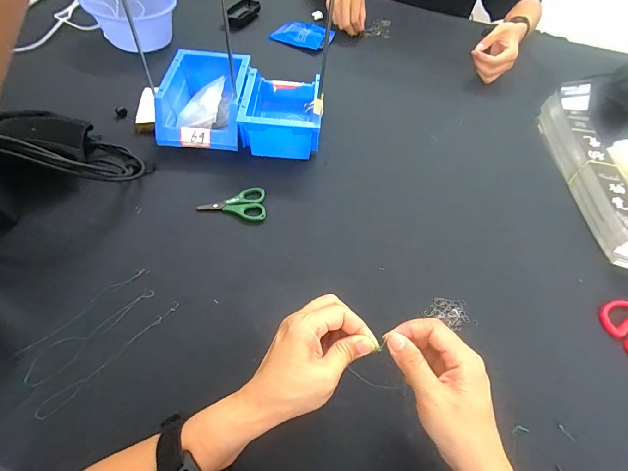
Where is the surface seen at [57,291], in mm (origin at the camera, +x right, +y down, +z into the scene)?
(-312, 68, 408)

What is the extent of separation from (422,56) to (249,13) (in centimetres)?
43.6

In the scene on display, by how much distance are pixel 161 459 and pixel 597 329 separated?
51.4cm

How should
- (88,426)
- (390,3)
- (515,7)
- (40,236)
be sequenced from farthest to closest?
(390,3) → (515,7) → (40,236) → (88,426)

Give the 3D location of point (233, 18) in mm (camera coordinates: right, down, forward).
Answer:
(-193, -522, 801)

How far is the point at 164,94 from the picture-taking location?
51.7 centimetres

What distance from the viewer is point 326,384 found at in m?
0.261

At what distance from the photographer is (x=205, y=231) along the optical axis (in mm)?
470

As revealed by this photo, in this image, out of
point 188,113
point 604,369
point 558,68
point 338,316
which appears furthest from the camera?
point 558,68

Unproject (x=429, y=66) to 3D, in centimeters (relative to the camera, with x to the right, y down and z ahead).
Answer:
(28.1, -40.8, 79.3)

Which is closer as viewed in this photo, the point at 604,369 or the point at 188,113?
the point at 604,369

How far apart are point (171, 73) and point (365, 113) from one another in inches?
13.67

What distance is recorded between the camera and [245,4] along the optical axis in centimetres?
81.0

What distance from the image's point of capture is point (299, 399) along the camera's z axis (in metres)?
0.256

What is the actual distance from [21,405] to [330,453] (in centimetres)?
31.4

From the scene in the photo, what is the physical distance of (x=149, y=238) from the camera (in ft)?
1.506

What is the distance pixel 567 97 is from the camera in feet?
2.023

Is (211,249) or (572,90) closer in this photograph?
(211,249)

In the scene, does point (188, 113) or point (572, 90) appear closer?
point (188, 113)

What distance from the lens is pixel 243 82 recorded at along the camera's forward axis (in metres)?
0.540

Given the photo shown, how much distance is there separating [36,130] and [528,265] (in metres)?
0.726

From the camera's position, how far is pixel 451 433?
0.241 meters

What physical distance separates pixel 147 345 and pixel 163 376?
4.4 centimetres
